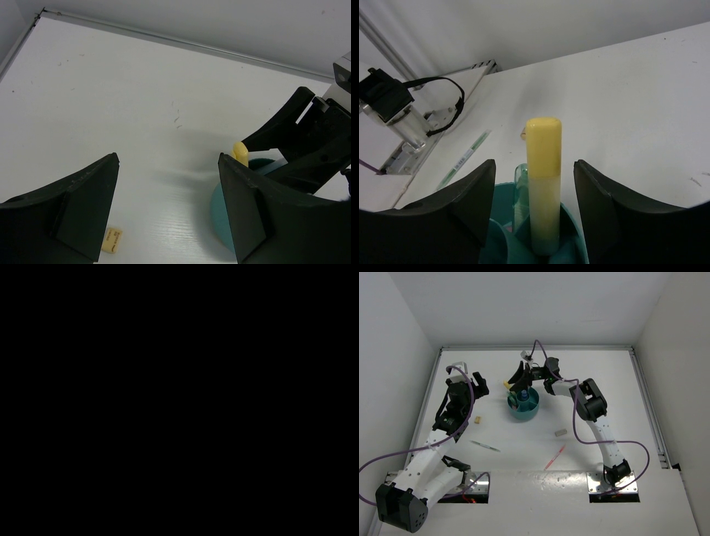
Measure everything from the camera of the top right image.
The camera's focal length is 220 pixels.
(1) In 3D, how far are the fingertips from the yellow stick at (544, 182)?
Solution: ~0.013 meters
